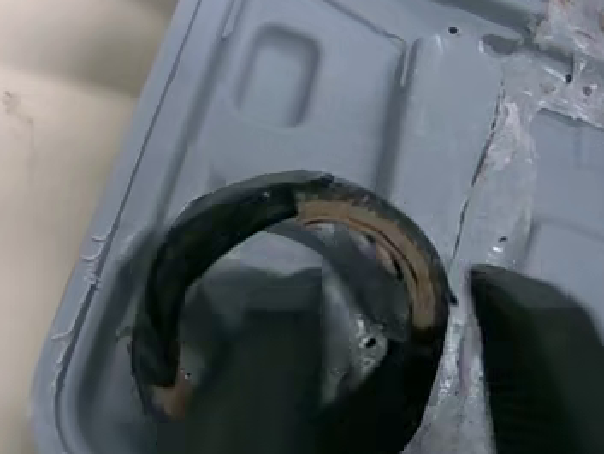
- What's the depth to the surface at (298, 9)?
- 13.2 centimeters
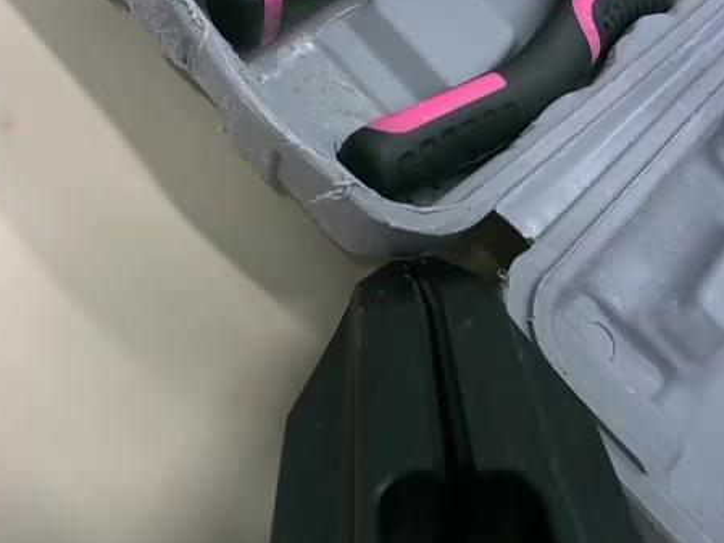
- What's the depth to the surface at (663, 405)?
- 9.8 centimeters
